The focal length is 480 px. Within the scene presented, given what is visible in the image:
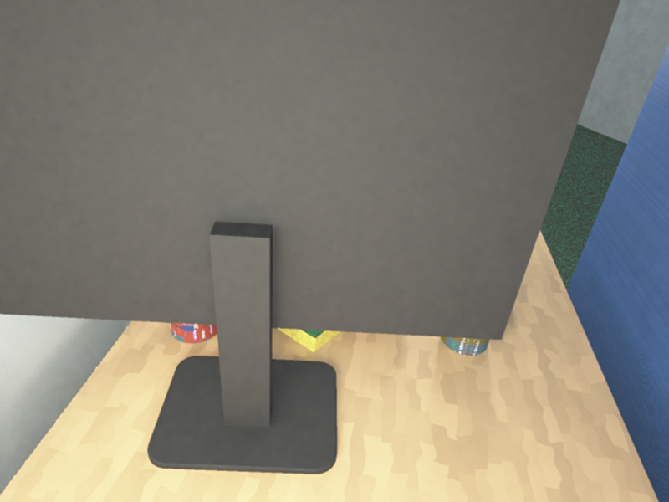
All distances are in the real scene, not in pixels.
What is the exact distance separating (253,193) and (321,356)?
1.109 ft

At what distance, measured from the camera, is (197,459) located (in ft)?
1.796

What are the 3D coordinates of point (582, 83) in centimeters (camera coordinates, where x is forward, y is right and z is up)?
(39.6, 20.3, 13.7)

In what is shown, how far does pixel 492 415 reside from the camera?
2.107 feet

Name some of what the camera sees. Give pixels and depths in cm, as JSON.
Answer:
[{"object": "monitor", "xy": [290, 180], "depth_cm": 44.2}]

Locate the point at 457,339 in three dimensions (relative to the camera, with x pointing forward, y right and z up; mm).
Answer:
(718, 183, -131)

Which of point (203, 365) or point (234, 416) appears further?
point (203, 365)

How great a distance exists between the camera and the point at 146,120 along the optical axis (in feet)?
1.348

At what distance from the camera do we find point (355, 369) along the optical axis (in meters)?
0.693

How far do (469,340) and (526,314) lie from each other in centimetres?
17.7

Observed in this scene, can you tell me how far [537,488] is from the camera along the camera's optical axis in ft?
1.834

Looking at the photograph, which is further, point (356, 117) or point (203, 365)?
point (203, 365)

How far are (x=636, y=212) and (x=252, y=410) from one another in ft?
2.655

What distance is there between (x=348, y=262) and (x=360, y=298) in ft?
0.159

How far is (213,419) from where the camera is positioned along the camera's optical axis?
594 mm

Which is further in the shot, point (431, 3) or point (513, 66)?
point (513, 66)

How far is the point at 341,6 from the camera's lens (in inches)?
14.36

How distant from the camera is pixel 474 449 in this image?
23.46 inches
